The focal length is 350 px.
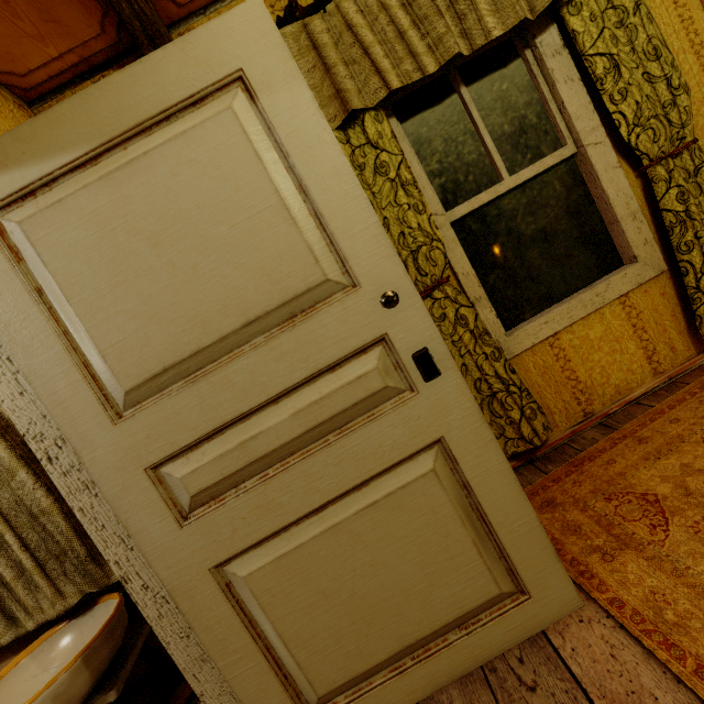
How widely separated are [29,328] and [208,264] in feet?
1.76

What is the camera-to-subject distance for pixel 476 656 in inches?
45.2

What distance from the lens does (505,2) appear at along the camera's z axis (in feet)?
5.46

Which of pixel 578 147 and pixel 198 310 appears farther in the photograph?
pixel 578 147

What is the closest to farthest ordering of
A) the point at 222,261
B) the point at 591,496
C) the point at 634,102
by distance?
the point at 222,261, the point at 591,496, the point at 634,102

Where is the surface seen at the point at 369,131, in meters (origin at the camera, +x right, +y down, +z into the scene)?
(0.08, -1.07, 1.71)

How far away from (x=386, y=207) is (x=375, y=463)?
128 cm

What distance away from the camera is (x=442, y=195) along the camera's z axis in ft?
6.50

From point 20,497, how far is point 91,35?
221 cm

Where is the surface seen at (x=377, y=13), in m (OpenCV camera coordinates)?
(0.12, -1.58, 1.65)

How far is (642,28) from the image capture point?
1755 millimetres

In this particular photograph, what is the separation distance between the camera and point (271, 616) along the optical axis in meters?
1.10

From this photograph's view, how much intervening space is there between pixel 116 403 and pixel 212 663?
0.89m

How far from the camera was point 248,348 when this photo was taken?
1.05 m

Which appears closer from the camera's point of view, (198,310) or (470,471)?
(198,310)

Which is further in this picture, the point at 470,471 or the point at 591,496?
the point at 591,496

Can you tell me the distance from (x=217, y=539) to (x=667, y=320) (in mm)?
2511

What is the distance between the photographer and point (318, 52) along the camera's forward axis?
1.62 meters

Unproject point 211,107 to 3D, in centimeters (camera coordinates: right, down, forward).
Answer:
(-40, -69, 100)

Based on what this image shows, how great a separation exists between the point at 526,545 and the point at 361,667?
2.16ft

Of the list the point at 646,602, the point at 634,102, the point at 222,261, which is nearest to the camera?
the point at 222,261

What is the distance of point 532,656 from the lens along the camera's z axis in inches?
44.4

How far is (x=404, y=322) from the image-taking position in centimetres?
106
